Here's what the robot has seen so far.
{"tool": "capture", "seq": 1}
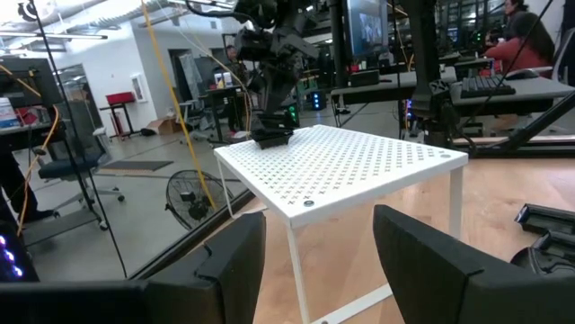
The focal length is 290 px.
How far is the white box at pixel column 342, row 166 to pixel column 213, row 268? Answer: I'd say 0.3 meters.
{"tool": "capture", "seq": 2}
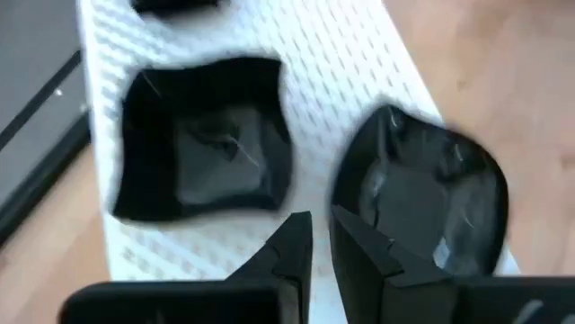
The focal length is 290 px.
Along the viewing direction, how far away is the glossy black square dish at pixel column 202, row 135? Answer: The glossy black square dish at pixel column 202, row 135 sits about 0.2 meters away.
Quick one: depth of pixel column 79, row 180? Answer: The depth is 0.3 meters.
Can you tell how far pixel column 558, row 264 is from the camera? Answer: Estimated at 0.3 meters.
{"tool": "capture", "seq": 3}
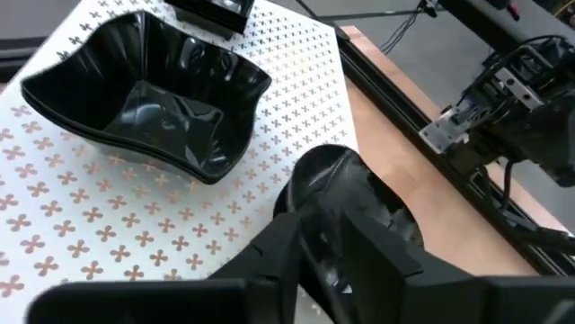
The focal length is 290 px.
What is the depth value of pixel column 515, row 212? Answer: That's 0.5 meters.
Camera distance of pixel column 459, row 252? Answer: Estimated at 0.4 meters.
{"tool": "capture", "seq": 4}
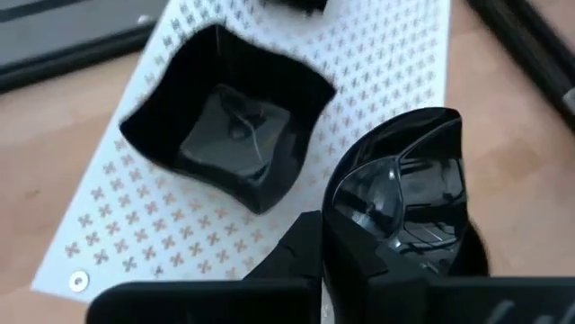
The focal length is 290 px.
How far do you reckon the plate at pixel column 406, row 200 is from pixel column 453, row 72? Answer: Just about 0.4 meters.
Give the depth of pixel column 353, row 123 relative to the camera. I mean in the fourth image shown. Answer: The camera is 0.2 meters from pixel column 353, row 123.
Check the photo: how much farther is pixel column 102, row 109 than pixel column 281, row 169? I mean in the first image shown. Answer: Something like 3.9 meters.
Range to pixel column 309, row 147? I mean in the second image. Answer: It's 0.2 meters away.
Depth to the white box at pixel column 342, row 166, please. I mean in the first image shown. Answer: Around 0.3 meters.
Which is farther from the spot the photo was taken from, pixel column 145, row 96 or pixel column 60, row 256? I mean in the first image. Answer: I'd go with pixel column 145, row 96.
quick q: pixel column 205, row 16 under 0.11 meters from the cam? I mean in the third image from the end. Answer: No.
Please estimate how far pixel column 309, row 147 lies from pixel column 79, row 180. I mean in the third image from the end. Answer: About 0.3 meters apart.
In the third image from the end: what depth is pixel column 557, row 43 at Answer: That's 0.3 meters.
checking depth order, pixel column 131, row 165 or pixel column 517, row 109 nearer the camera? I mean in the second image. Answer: Pixel column 131, row 165 is the nearer one.
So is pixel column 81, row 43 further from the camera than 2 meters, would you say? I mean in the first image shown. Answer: Yes.
